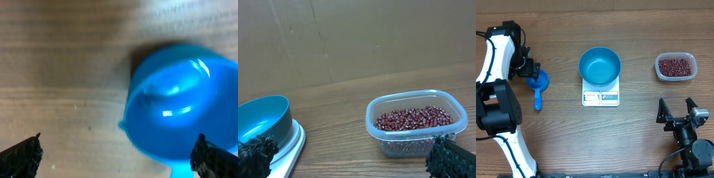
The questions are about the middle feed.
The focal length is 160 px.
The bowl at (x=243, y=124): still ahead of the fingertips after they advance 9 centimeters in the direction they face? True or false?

True

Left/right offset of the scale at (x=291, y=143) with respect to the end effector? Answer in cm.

Left by 12.4 centimeters

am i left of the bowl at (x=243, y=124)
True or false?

False

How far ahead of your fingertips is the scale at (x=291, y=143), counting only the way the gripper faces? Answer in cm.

Approximately 17.7 centimeters

